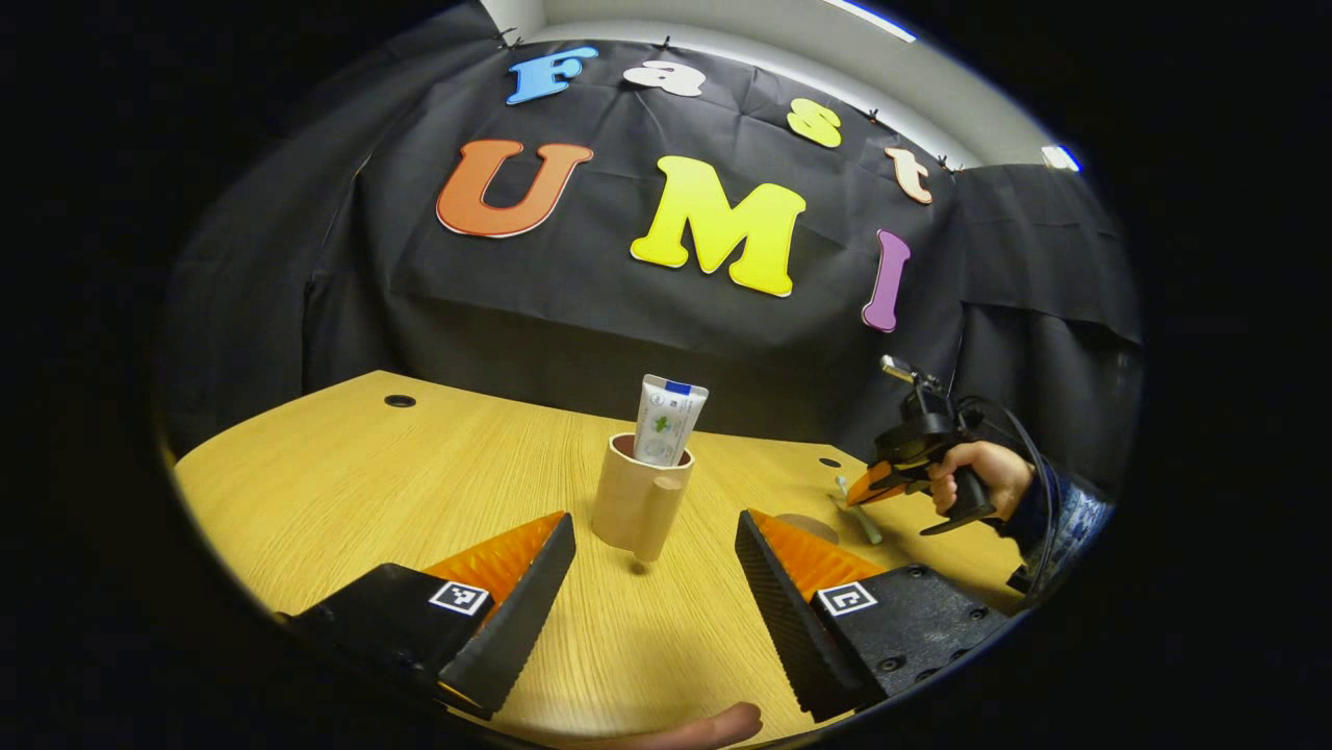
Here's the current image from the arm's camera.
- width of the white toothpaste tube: 0.042 m
